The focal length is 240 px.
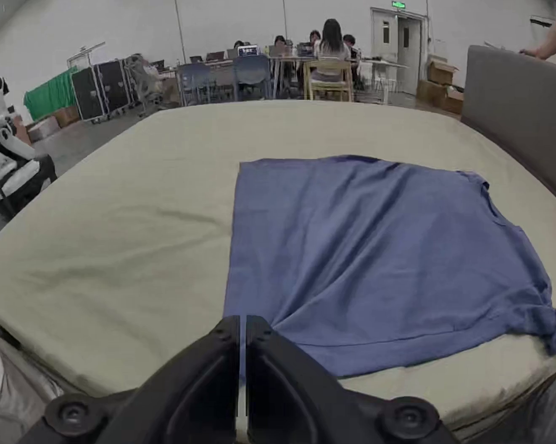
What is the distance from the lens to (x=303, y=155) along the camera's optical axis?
64.5 centimetres

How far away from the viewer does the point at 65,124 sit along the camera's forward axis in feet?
14.931

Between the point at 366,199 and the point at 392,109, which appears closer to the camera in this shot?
the point at 366,199

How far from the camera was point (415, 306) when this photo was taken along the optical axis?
0.901 feet

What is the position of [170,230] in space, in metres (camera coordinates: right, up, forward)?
(-0.197, -0.017, 0.408)

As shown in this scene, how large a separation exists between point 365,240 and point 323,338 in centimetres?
18.0

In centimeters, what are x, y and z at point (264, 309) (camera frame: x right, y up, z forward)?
(-1.5, -11.1, 28.7)

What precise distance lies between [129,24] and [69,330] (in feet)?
24.127

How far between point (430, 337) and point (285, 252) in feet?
0.778

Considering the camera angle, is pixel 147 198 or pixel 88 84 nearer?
pixel 147 198

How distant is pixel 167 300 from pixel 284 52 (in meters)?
4.437

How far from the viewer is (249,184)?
0.522 metres

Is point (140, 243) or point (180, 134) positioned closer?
point (140, 243)

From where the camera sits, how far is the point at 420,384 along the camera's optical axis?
200 millimetres

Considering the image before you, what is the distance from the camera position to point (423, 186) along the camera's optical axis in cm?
49.7

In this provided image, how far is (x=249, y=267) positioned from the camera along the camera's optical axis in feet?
1.118

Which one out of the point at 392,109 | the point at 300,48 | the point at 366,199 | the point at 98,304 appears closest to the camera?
the point at 98,304

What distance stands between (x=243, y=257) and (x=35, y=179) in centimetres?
227.0

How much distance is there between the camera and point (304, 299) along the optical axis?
295 mm

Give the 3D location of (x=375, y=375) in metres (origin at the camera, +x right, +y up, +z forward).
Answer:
(0.113, -0.167, 0.217)

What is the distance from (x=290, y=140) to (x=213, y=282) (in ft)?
1.819

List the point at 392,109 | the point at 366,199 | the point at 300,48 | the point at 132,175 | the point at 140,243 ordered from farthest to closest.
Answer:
the point at 300,48 → the point at 392,109 → the point at 132,175 → the point at 366,199 → the point at 140,243

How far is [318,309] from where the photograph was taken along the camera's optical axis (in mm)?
277
